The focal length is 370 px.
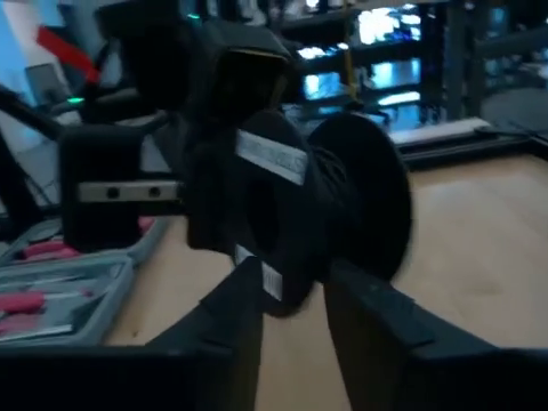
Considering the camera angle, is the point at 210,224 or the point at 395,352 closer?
the point at 395,352

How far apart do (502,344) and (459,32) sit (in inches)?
94.37

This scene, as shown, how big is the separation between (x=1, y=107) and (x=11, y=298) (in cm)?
26.9

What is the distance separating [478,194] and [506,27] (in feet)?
7.597

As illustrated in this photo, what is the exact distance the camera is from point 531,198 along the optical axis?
418mm

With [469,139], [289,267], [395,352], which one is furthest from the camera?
[469,139]

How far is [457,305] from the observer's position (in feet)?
0.967

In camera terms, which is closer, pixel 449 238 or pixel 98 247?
pixel 98 247

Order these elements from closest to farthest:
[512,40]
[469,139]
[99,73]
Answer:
[99,73] → [469,139] → [512,40]

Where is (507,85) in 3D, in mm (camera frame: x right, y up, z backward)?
(1625, 840, -2647)

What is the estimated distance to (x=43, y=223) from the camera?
0.540m

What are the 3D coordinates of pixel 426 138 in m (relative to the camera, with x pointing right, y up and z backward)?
(0.238, 0.105, -0.592)

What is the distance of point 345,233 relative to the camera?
115 mm

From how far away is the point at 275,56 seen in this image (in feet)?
0.646

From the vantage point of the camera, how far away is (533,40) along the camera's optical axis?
2205 mm

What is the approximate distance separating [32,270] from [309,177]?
419mm

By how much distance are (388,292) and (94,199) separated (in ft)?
0.493

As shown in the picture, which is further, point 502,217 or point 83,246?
point 502,217

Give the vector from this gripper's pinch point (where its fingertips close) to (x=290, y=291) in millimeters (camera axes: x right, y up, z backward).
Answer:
(-1, -8, -6)

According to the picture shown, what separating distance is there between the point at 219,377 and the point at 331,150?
100 mm

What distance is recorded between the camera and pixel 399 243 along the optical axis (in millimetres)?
116

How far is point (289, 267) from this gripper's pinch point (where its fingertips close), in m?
0.007

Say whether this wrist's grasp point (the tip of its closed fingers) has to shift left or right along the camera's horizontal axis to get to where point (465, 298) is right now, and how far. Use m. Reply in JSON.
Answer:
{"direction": "right", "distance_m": 0.146}

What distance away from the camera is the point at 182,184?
190mm

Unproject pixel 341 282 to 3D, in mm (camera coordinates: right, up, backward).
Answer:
(16, -18, -87)

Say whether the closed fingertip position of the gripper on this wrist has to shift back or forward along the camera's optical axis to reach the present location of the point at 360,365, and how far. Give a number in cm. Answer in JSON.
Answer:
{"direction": "back", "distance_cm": 3.2}

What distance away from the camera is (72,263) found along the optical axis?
1.343 ft
